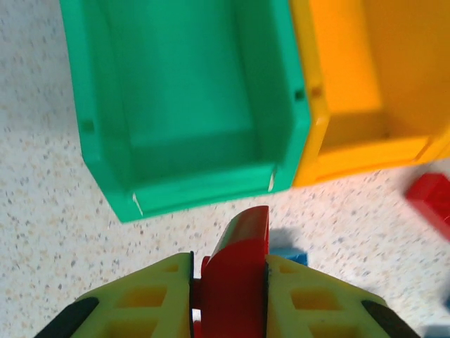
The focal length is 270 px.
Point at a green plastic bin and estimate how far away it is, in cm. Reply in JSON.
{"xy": [193, 112], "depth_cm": 21.7}
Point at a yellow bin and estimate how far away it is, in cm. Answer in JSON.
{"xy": [375, 56], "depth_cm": 23.4}
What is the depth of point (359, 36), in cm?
24.0
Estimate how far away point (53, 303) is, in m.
0.20
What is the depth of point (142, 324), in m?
0.06
